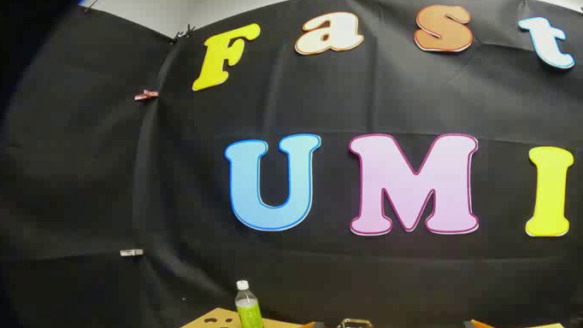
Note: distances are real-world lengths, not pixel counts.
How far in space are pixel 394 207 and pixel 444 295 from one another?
33.3cm

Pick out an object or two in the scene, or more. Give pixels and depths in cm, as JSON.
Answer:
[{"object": "cloth wall", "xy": [392, 108], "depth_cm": 77.1}]

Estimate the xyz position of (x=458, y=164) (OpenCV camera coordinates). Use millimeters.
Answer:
(446, -11, 664)

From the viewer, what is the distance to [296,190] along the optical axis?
84.5 cm

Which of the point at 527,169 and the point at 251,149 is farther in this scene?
the point at 251,149

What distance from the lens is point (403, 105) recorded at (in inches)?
29.99

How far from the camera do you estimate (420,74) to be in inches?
29.98

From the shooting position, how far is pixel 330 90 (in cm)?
86.3

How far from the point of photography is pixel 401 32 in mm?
812

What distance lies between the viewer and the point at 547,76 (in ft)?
1.97

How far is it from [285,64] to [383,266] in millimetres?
832

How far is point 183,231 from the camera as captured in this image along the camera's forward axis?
1.03m

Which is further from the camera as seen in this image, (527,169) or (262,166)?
(262,166)

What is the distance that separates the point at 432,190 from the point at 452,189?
5.8 cm

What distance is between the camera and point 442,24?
763mm

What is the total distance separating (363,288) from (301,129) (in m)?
0.58

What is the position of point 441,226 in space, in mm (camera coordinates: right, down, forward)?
(398, 190, 654)
